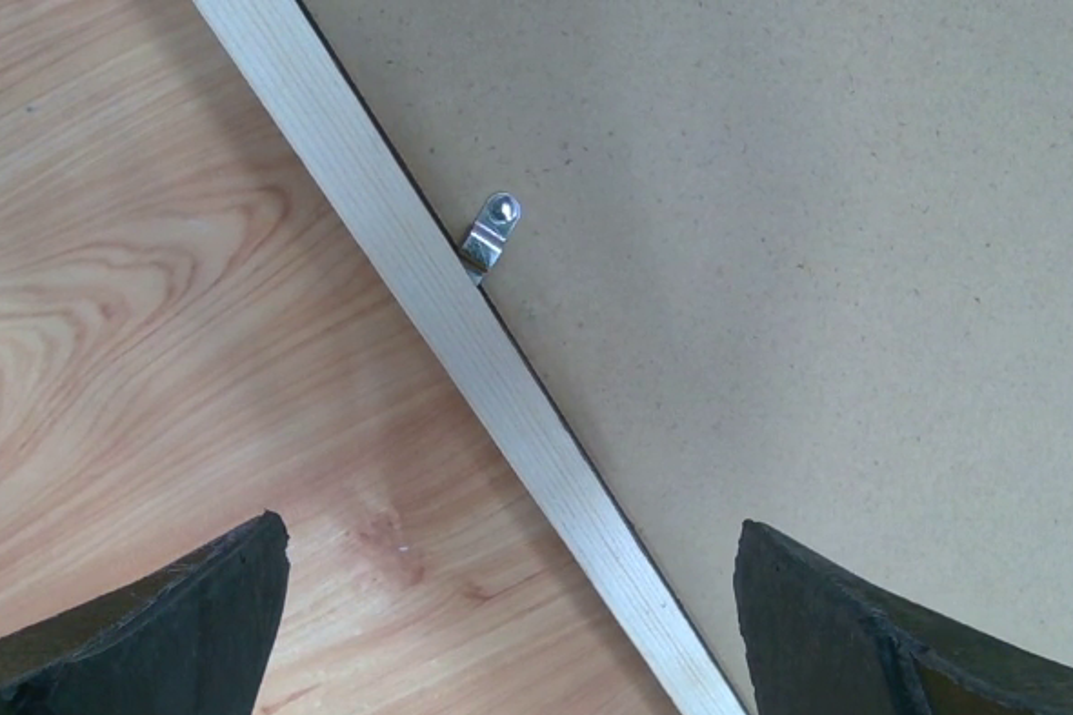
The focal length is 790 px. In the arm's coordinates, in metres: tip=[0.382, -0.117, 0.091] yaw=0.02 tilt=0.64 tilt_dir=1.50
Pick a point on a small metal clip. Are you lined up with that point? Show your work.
Small metal clip: at (497, 219)
Where the gripper would land, going straight down: (488, 433)
Error right in the image ≈ 0.001 m
Error up in the image ≈ 0.059 m
Image right, in the arm's axes = (cos(yaw), sin(yaw)) = (cos(0.02), sin(0.02)) = (1.000, 0.020)
Image up, in the arm's axes = (-sin(yaw), cos(yaw)) = (-0.020, 1.000)
Move = error right · image right + error up · image up = 0.001 · (1.000, 0.020) + 0.059 · (-0.020, 1.000) = (0.000, 0.059) m
New position = tip + move = (0.382, -0.117) + (0.000, 0.059) = (0.382, -0.058) m
Length of the move = √(0.000² + 0.059²) = 0.059 m
Lined up (within 0.02 m)? 0.059 ≥ 0.02, so no
